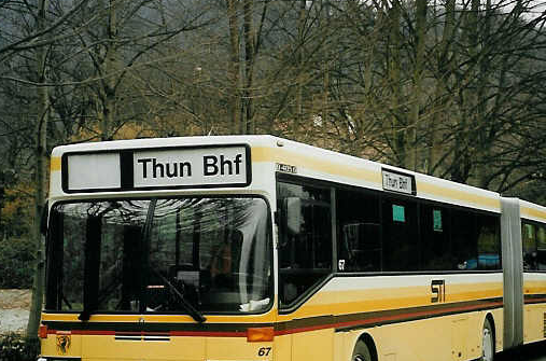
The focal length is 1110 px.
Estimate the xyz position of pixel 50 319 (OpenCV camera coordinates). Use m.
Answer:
(-2.15, 1.34, 10.80)

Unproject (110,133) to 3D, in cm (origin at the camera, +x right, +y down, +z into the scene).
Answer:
(-231, -67, 1588)

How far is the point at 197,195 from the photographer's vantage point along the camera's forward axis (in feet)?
34.3

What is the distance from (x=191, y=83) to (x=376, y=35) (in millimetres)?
5751

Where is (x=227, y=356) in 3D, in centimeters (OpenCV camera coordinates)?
(-41, 159, 1005)

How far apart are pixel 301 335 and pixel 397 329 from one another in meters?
3.09

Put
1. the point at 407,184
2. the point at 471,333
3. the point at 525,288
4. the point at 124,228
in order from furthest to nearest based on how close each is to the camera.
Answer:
the point at 525,288
the point at 471,333
the point at 407,184
the point at 124,228

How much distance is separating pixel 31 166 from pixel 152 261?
770cm

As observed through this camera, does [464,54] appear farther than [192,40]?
Yes

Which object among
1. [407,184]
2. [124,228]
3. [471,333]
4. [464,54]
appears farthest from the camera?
[464,54]

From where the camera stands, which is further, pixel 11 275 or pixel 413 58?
pixel 413 58

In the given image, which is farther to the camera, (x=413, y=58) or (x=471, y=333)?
(x=413, y=58)

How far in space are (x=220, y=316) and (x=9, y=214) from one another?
8849 mm

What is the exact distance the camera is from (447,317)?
15644mm

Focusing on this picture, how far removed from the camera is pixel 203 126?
53.2ft

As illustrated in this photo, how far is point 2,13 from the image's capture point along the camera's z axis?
42.7 feet

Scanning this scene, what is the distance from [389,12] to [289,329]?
39.7 ft

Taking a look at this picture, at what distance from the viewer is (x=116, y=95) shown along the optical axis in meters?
16.0

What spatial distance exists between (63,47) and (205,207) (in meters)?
5.30

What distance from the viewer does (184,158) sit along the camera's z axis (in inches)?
415

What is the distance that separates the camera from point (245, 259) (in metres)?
10.2

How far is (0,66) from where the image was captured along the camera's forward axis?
13.8 metres

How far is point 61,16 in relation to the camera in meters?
11.4
